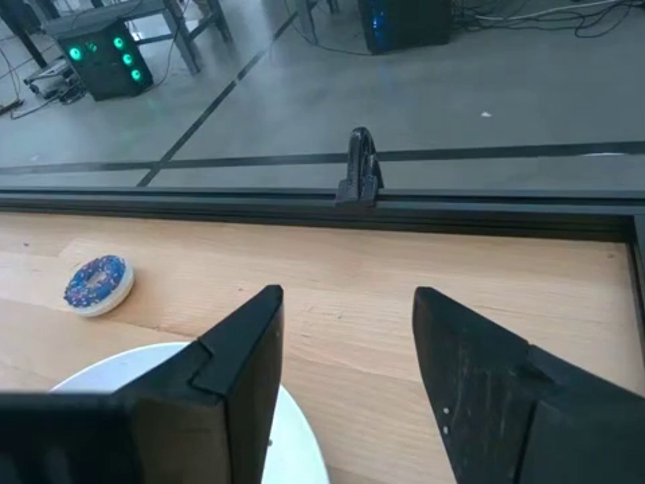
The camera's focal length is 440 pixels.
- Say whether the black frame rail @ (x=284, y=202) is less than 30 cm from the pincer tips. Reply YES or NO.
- YES
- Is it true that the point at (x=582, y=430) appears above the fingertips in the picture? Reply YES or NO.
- NO
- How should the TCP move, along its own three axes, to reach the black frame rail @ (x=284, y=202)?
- left by 3.1 cm, down by 3.0 cm, forward by 21.2 cm
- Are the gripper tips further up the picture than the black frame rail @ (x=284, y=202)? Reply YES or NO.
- NO
